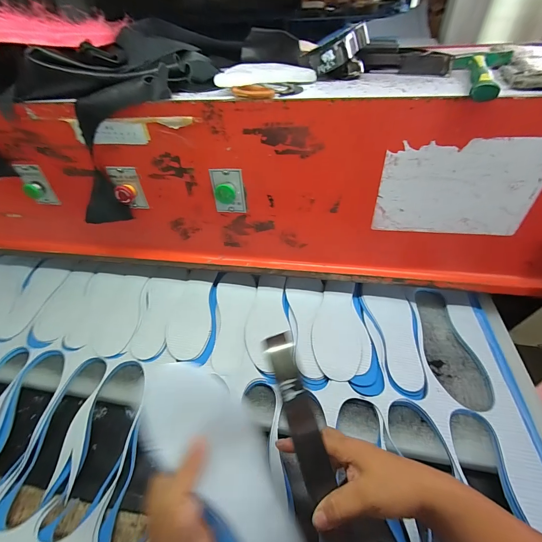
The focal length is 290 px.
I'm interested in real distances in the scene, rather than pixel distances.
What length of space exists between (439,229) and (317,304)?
0.913ft

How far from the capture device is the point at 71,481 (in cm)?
45.3

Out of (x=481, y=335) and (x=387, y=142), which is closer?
(x=387, y=142)

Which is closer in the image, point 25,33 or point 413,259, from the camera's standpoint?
point 25,33

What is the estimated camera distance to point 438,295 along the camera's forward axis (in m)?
0.671

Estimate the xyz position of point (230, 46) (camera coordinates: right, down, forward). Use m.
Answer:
(-0.104, -0.580, 0.751)

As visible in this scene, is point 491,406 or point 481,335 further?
point 481,335

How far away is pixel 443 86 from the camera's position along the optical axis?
0.462 metres

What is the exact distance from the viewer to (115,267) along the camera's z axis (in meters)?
0.773

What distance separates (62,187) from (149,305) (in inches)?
12.23

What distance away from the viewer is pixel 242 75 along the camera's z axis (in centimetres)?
48.8

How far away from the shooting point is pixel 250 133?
477mm

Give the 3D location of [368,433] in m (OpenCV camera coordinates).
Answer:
(0.159, 0.266, 0.474)

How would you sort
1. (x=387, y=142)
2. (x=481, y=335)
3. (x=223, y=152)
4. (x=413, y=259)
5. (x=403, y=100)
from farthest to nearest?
(x=413, y=259) → (x=481, y=335) → (x=223, y=152) → (x=387, y=142) → (x=403, y=100)

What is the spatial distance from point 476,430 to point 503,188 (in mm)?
391

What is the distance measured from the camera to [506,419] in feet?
1.534

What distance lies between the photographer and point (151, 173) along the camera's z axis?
558 millimetres

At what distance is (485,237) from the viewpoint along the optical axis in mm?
603

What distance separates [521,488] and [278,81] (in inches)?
28.31

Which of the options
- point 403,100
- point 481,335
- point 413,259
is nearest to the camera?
point 403,100

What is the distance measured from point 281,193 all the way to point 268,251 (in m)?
0.188

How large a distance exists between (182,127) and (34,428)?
582 mm

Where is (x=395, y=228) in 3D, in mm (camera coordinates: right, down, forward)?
(235, -81, 548)
